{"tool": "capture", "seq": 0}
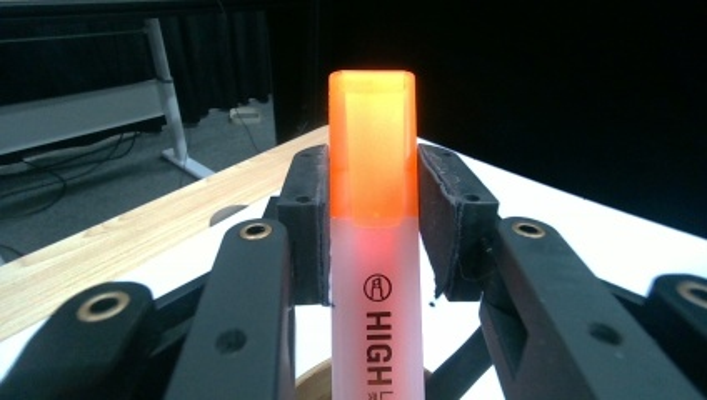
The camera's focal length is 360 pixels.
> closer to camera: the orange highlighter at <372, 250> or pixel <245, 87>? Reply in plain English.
The orange highlighter at <372, 250> is in front.
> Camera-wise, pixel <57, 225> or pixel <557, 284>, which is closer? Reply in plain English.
Pixel <557, 284> is closest.
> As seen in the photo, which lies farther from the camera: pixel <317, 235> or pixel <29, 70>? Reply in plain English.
Pixel <29, 70> sits farther back.
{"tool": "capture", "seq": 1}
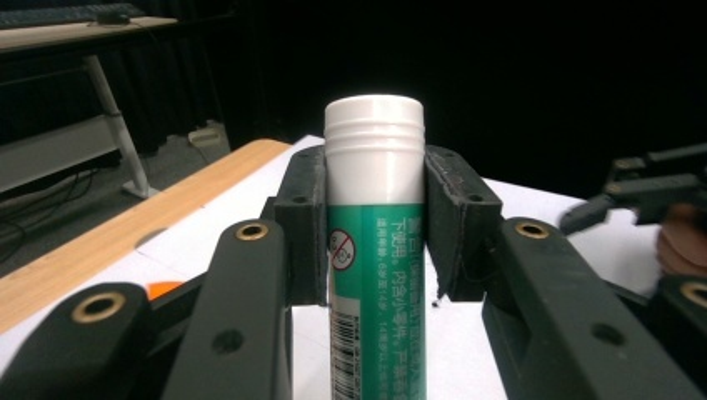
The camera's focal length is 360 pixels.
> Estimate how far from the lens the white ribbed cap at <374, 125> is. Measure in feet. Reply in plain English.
I'd say 0.3 ft.
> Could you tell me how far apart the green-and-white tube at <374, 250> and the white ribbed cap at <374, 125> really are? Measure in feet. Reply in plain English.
That's roughly 0.1 ft.
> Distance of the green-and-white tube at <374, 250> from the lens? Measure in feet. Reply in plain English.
Roughly 0.3 ft.
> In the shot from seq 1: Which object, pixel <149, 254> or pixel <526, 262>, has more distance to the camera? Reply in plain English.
That would be pixel <149, 254>.
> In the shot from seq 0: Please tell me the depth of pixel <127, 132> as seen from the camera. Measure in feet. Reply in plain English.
5.9 ft or so.
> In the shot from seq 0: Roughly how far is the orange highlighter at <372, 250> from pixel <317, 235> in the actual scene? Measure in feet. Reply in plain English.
Best guess: 0.1 ft.
